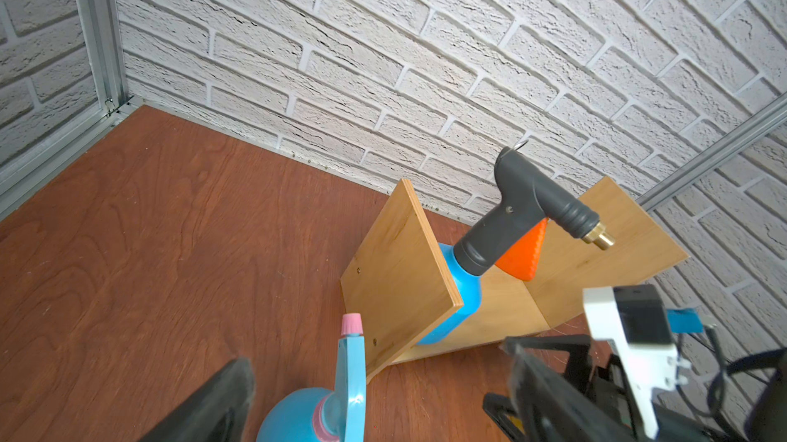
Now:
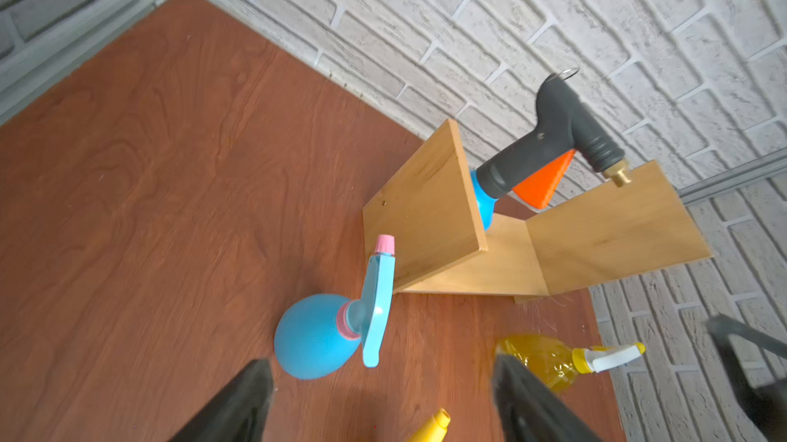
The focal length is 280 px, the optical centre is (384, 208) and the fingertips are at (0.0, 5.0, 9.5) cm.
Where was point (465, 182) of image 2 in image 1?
[428, 239]
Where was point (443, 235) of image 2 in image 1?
[418, 295]
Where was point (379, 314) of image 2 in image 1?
[354, 408]
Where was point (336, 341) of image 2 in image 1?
out of view
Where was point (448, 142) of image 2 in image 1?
[406, 201]
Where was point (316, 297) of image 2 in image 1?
[294, 396]
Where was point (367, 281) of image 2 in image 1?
[338, 371]
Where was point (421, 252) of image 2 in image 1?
[401, 317]
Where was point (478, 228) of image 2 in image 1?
[449, 283]
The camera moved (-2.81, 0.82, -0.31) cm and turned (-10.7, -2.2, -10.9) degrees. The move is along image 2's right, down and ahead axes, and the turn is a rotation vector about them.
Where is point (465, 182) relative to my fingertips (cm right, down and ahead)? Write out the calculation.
Match in image 1: (428, 239)
Lens distortion: small
Without the rotation = (428, 239) rotated by (10.7, 2.2, 10.9) degrees = (437, 196)
Shift in x = 437 − 465 = -28 px
Pixels from centre = 437 − 384 = 53 px
Depth = (focal length × move right − pixels from centre × move ahead) / shift = (280 × (-2.81) − 53 × (-0.31)) / (-28) = (-786.8 − (-16.43)) / (-28) = -770.37 / (-28) = 27.5 cm
Right of the camera ≈ 7.9 cm
Down from the camera ≈ -2.4 cm
From the fingertips = (right, down, depth) − fingertips = (7.9, -2.4, 27.5) − (0.0, 5.0, 9.5) = (7.9, -7.4, 18.0) cm
Between the fingers? no
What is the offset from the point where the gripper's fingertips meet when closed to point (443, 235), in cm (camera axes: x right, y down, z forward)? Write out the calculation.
Match in image 1: (418, 295)
Lens distortion: small
Without the rotation = (418, 295) rotated by (10.7, 2.2, 10.9) degrees = (416, 246)
Shift in x = 416 − 443 = -27 px
Pixels from centre = 416 − 384 = 32 px
Depth = (focal length × move right − pixels from centre × move ahead) / shift = (280 × (-2.81) − 32 × (-0.31)) / (-27) = (-786.8 − (-9.92)) / (-27) = -776.88 / (-27) = 28.8 cm
Right of the camera ≈ 6.0 cm
Down from the camera ≈ 2.6 cm
From the fingertips = (right, down, depth) − fingertips = (6.0, 2.6, 28.8) − (0.0, 5.0, 9.5) = (6.0, -2.4, 19.3) cm
Between the fingers? no
